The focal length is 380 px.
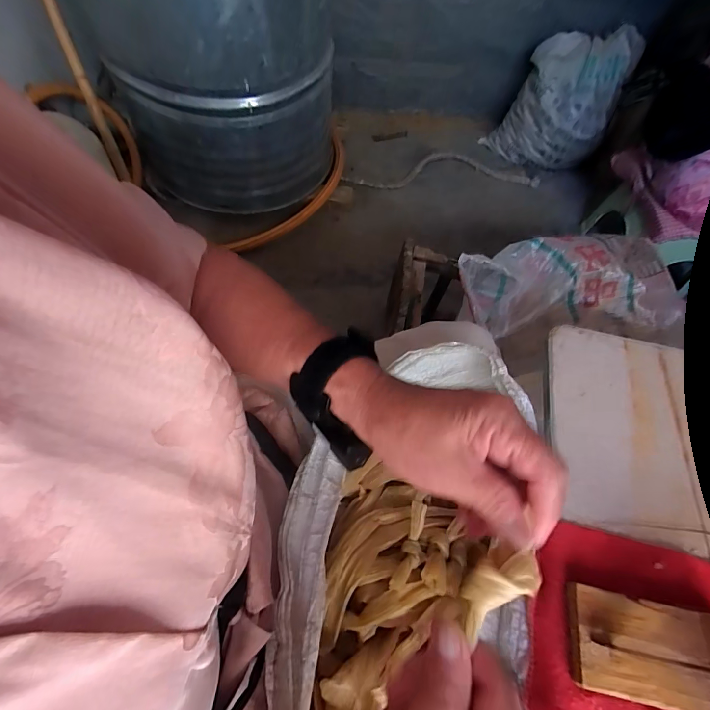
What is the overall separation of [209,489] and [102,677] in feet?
0.232

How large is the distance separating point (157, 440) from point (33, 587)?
0.060 m

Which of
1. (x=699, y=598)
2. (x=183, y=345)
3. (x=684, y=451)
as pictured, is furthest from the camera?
(x=684, y=451)

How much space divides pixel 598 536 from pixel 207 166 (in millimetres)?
1067

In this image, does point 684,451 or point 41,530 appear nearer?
point 41,530

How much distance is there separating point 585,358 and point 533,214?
3.296 ft

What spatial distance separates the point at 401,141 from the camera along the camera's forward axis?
1.386 metres

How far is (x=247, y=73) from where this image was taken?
2.589ft

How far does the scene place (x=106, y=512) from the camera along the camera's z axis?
146 mm

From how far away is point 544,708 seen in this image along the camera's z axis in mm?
256

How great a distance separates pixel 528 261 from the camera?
1.923 feet

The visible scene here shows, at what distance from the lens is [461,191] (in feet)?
4.193

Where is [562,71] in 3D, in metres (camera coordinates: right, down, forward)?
(0.627, -0.859, 1.150)

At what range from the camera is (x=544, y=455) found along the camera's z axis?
0.190 meters

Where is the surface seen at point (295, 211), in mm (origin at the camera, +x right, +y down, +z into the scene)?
(-177, -426, 1130)

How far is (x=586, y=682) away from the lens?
0.815ft

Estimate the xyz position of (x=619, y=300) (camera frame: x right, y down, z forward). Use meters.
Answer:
(0.398, -0.083, 0.572)

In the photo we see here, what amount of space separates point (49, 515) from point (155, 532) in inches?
1.59

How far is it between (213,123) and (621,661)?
107.9 centimetres

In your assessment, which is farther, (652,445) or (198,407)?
(652,445)

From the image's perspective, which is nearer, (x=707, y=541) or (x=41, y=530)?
(x=41, y=530)

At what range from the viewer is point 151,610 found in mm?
156

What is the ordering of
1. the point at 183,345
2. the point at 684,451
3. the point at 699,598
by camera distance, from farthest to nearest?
the point at 684,451, the point at 699,598, the point at 183,345
